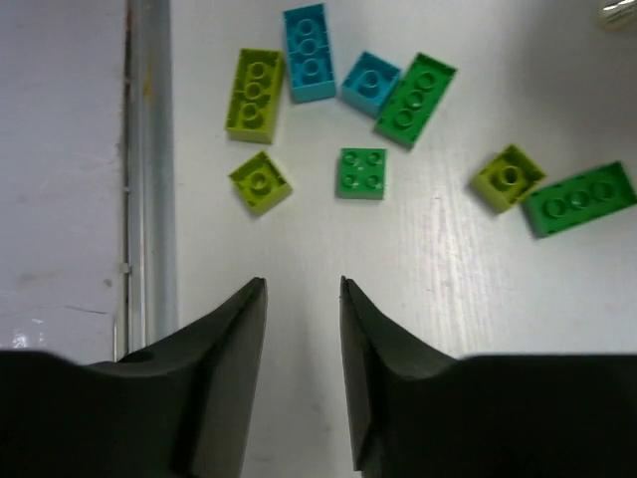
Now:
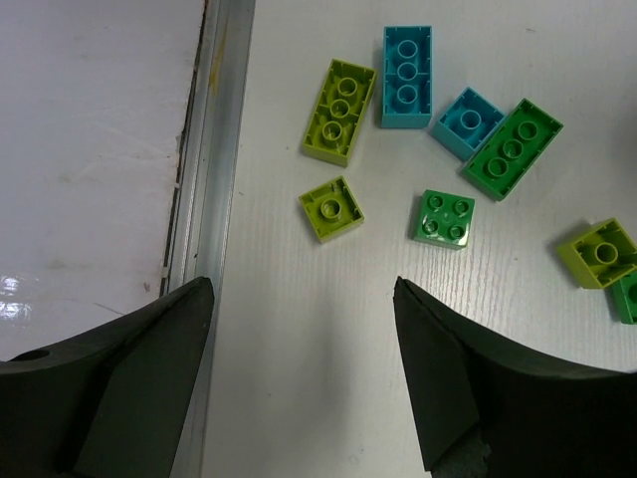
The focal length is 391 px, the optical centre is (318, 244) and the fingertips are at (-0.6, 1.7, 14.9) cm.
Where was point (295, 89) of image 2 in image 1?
[215, 82]
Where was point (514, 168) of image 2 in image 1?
[420, 116]
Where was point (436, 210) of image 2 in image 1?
[352, 165]
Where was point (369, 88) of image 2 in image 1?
[276, 67]
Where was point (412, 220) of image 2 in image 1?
[336, 180]
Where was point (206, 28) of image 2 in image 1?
[133, 44]
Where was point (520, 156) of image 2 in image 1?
[423, 104]
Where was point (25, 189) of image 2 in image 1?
out of view
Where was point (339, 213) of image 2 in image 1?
[266, 183]
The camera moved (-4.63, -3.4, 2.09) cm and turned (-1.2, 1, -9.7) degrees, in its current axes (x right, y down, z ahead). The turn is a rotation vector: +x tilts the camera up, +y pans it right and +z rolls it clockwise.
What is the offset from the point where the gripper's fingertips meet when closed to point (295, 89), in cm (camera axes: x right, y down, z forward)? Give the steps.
In image 1: (215, 82)
Lens distortion: small
Corrected for the turn = (215, 82) rotated by (1.2, -1, 9.7) degrees = (237, 56)
Disparity in x = 237 − 295 = -58 px
Pixels from centre = 237 − 318 = -81 px
Depth = (focal length × move right − pixels from centre × move ahead) / disparity = (391 × (-4.63) − (-81) × 2.09) / (-58) = (-1810.33 − (-169.29)) / (-58) = -1641.04 / (-58) = 28.3 cm
Right of the camera = (x − centre x) × depth / focal length = (295 − 318) × 28.3 / 391 = -1.7 cm
Down from the camera = (y − centre y) × depth / focal length = (89 − 244) × 28.3 / 391 = -11.2 cm
From the fingertips = (right, down, depth) − fingertips = (-1.7, -11.2, 28.3) − (-0.6, 1.7, 14.9) = (-1.1, -12.9, 13.4) cm
Between the fingers? no
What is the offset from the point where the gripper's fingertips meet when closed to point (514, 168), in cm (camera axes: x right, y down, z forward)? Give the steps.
In image 1: (420, 116)
Lens distortion: small
Corrected for the turn = (420, 116) rotated by (1.2, -1, 9.7) degrees = (434, 126)
Disparity in x = 434 − 514 = -80 px
Pixels from centre = 434 − 318 = 116 px
Depth = (focal length × move right − pixels from centre × move ahead) / disparity = (391 × (-4.63) − 116 × 2.09) / (-80) = (-1810.33 − 242.44) / (-80) = -2052.77 / (-80) = 25.7 cm
Right of the camera = (x − centre x) × depth / focal length = (514 − 318) × 25.7 / 391 = 12.9 cm
Down from the camera = (y − centre y) × depth / focal length = (168 − 244) × 25.7 / 391 = -5.0 cm
From the fingertips = (right, down, depth) − fingertips = (12.9, -5.0, 25.7) − (-0.6, 1.7, 14.9) = (13.5, -6.7, 10.8) cm
Between the fingers? no
